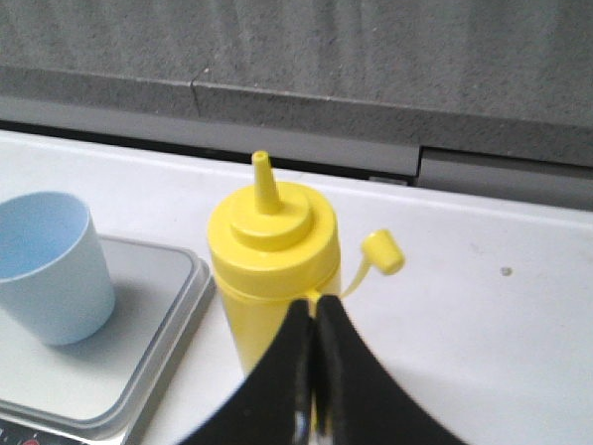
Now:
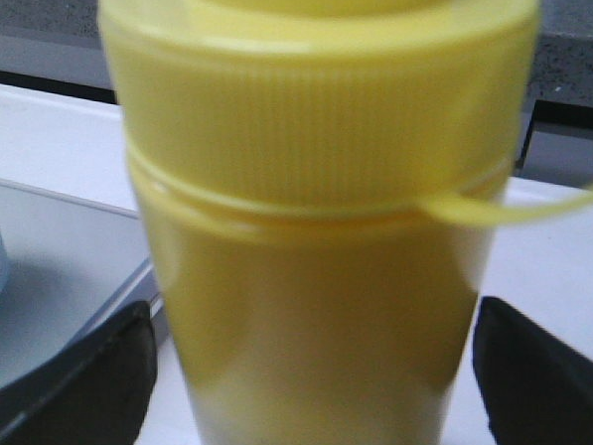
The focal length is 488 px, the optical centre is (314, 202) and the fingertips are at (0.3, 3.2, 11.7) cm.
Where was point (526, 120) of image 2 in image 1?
[416, 154]
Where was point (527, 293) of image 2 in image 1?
[411, 270]
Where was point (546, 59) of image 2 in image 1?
[418, 123]
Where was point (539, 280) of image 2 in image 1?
[419, 260]
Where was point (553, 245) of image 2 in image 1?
[430, 236]
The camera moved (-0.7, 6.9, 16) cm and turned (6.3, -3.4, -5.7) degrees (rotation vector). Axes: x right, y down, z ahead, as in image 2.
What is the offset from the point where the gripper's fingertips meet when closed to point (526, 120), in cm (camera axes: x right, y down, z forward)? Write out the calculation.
Match in image 1: (416, 154)
Lens distortion: small
Without the rotation = (416, 154) rotated by (-6.3, 3.4, 5.7) degrees = (448, 219)
Parallax in y = 219 - 120 = 99 px
Pixels from centre = 219 - 202 = 17 px
Depth = (focal length · move down - pixels from centre · move ahead) / parallax = (488 · 6.9 - 17 · 16) / 99 = (3367.2 - 272) / 99 = 3095.2 / 99 = 31.3 cm
Right of the camera = (x - centre x) · depth / focal length = (526 - 314) · 31.3 / 488 = 13.6 cm
Down from the camera = (y - centre y) · depth / focal length = (120 - 202) · 31.3 / 488 = -5.3 cm
From the fingertips = (right, down, depth) - fingertips = (13.6, -5.3, 31.3) - (0.3, 3.2, 11.7) = (13.3, -8.5, 19.6) cm
Is that point where the fingertips would close? no
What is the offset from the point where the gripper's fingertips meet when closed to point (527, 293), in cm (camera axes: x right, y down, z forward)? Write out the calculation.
Match in image 1: (411, 270)
Lens distortion: small
Without the rotation = (411, 270) rotated by (-6.3, 3.4, 5.7) degrees = (434, 338)
Parallax in x = 434 - 527 = -93 px
Pixels from centre = 434 - 314 = 120 px
Depth = (focal length · move right - pixels from centre · move ahead) / parallax = (488 · (-0.7) - 120 · 16) / (-93) = (-341.6 - 1920) / (-93) = -2261.6 / (-93) = 24.3 cm
Right of the camera = (x - centre x) · depth / focal length = (527 - 314) · 24.3 / 488 = 10.6 cm
Down from the camera = (y - centre y) · depth / focal length = (293 - 202) · 24.3 / 488 = 4.5 cm
From the fingertips = (right, down, depth) - fingertips = (10.6, 4.5, 24.3) - (0.3, 3.2, 11.7) = (10.3, 1.3, 12.6) cm
Is that point where the fingertips would close? no
